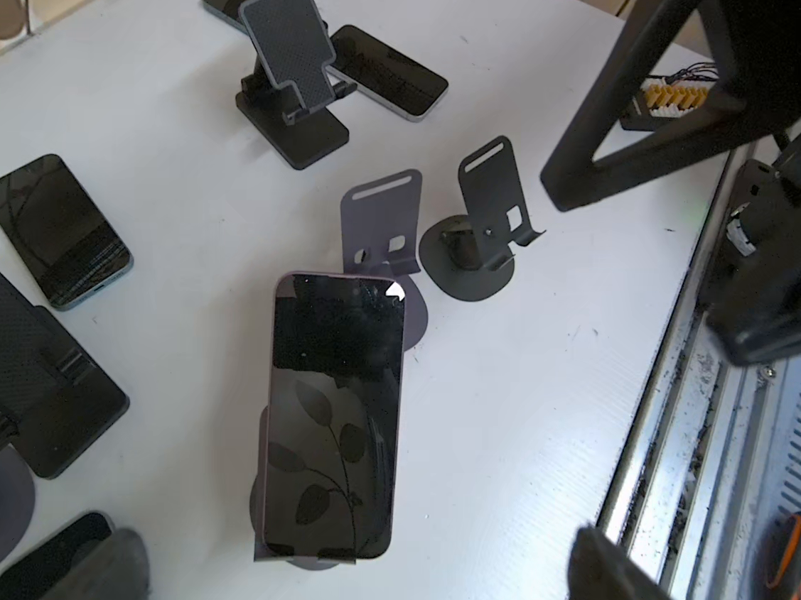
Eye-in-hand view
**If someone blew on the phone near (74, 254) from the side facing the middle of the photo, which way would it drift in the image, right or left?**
Left

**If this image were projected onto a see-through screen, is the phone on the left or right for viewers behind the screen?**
Right

